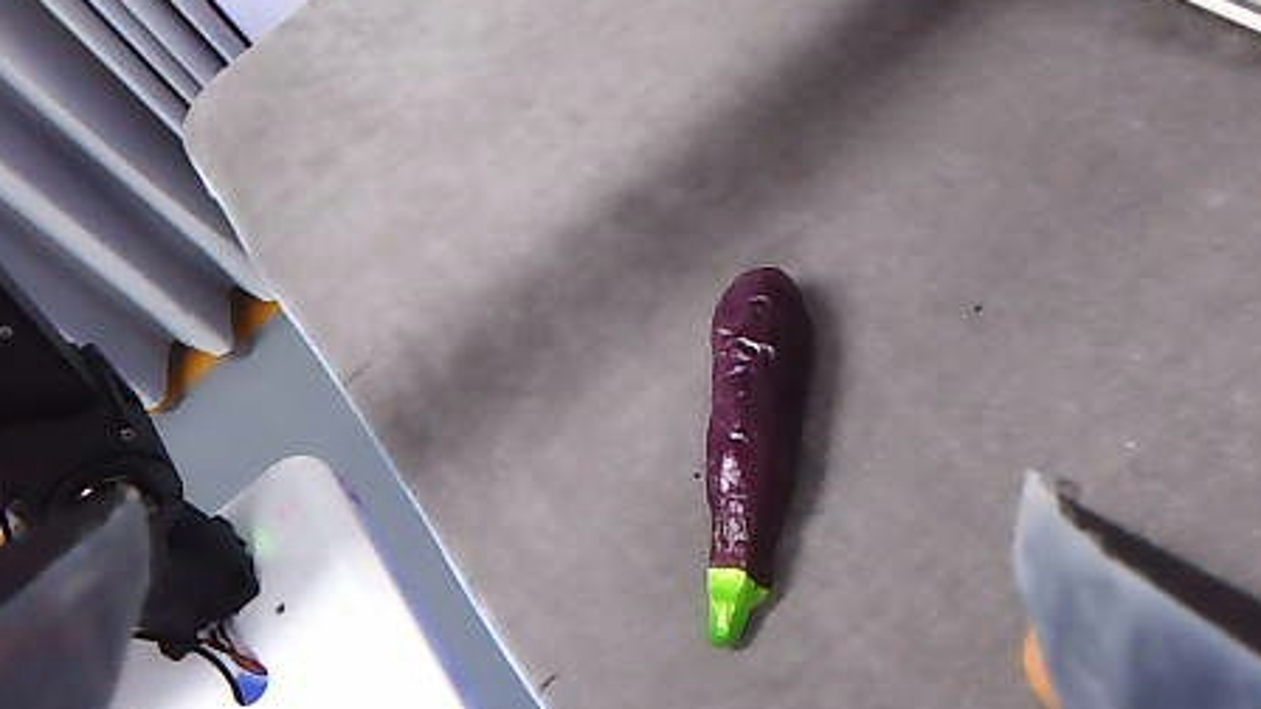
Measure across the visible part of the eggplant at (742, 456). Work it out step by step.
Real span ≈ 3.9 cm
Edges: (707, 455), (797, 459)
Span in pixels = √((797 - 707)² + (459 - 455)²) = 90 px
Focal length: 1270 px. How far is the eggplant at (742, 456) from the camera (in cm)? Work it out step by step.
Distance = focal length · real span / span in pixels = 1270 · 3.9 / 90 = 55.0 cm
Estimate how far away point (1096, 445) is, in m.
0.498
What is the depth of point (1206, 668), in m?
0.085
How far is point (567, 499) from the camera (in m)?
0.587
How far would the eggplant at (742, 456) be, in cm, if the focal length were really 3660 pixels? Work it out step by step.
Distance = focal length · real span / span in pixels = 3660 · 3.9 / 90 = 158.6 cm
